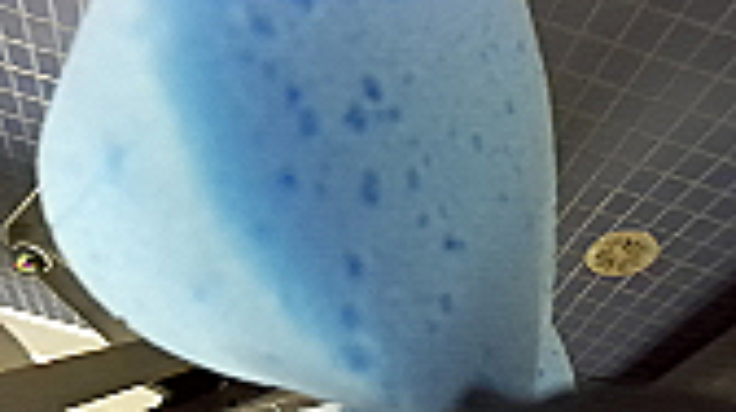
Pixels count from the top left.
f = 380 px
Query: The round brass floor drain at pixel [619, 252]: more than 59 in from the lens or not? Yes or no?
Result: no
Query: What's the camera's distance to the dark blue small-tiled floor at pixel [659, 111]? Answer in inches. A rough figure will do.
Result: 24 in
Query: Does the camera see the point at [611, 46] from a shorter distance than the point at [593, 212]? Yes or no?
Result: yes
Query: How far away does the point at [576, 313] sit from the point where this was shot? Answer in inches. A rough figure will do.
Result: 36 in
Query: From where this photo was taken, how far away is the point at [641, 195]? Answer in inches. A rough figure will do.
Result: 28 in
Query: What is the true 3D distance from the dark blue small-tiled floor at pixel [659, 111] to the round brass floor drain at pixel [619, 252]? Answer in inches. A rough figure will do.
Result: 12 in
